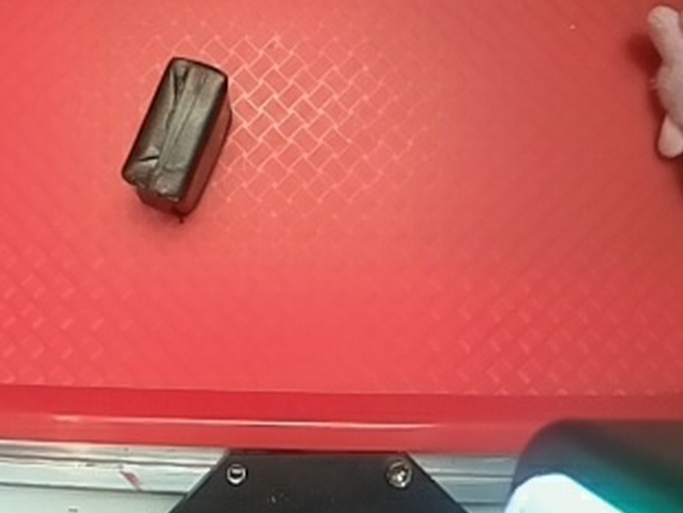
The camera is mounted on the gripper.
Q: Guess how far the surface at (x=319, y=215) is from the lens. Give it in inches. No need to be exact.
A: 12 inches or so.
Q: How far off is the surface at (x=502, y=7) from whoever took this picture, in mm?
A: Roughly 316 millimetres from the viewpoint.
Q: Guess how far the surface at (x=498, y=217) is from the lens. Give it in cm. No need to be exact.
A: It's roughly 31 centimetres from the lens.
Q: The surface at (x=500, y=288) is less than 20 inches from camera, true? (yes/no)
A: yes
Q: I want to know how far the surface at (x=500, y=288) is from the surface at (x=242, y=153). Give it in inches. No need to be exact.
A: About 5 inches, straight-line.
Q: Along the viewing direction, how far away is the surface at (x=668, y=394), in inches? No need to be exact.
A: Its depth is about 13 inches.
